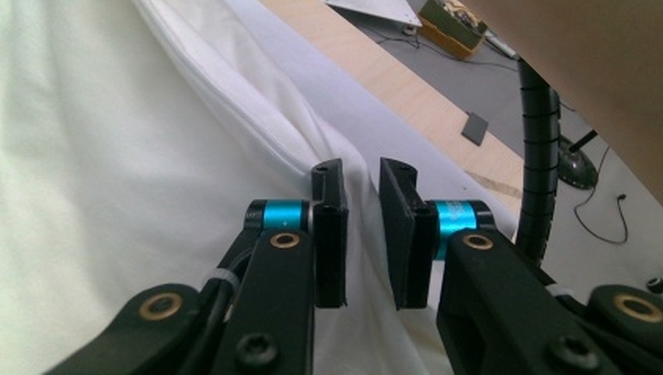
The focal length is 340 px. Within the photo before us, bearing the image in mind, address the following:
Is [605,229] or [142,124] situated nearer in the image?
[142,124]

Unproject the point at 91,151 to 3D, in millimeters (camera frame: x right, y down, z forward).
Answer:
(-101, -15, 143)

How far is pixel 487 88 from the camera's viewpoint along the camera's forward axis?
1739 mm

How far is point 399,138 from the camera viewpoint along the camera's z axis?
0.248m

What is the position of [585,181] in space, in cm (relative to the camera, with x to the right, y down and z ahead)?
(121.2, -3.0, 161.5)

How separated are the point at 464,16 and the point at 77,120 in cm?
205.3

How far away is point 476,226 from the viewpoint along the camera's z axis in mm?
85

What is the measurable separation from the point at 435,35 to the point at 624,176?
127.5 centimetres

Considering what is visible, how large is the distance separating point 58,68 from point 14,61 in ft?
0.055

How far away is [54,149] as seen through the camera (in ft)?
0.448

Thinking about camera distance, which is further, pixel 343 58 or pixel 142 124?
pixel 343 58

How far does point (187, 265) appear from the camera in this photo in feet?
0.415

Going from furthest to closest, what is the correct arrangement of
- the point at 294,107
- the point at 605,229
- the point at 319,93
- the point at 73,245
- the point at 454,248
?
the point at 605,229
the point at 319,93
the point at 294,107
the point at 73,245
the point at 454,248

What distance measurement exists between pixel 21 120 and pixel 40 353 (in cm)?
9.3

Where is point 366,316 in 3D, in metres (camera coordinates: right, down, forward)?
(0.015, 0.054, 0.142)

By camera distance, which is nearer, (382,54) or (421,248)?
(421,248)

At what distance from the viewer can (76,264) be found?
119 millimetres

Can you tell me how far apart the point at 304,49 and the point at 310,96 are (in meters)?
0.058

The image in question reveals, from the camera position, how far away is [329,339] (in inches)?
4.98

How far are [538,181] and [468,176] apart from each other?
13.1 centimetres

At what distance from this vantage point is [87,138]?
14.7cm

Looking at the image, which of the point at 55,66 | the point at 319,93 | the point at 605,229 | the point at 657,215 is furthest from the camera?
the point at 657,215

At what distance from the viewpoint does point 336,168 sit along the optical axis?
0.109 meters
